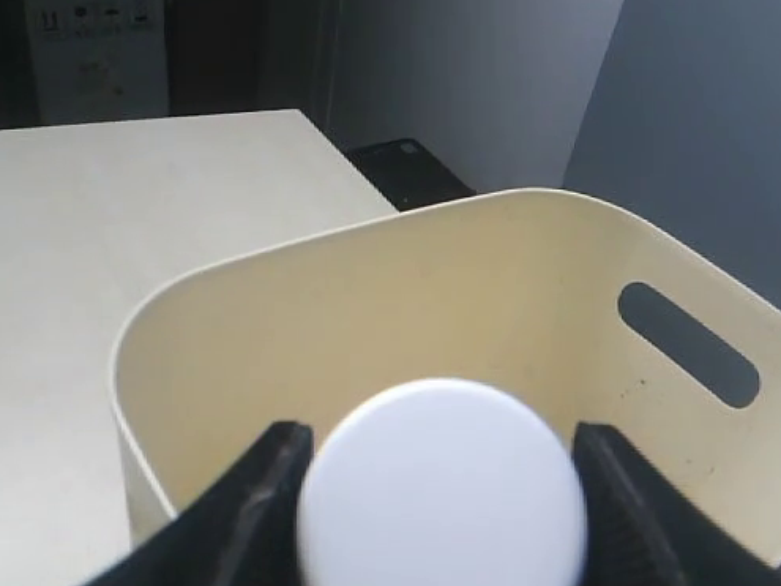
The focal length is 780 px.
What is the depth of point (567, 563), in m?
0.08
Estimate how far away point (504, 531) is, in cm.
9.2
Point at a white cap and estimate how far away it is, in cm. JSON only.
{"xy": [439, 525], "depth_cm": 9.2}
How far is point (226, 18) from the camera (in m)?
1.56
